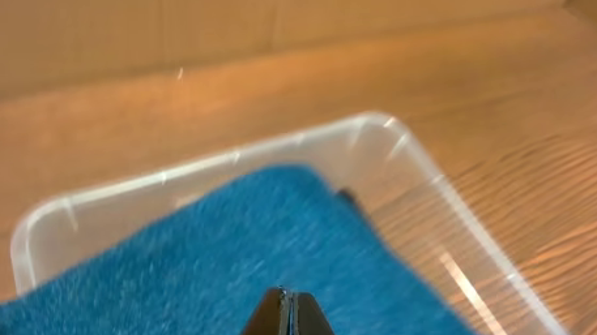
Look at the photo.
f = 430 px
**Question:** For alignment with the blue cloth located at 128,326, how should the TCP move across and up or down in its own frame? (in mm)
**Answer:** 82 left and 101 down

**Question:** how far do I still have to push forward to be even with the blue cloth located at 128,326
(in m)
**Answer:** 0.087

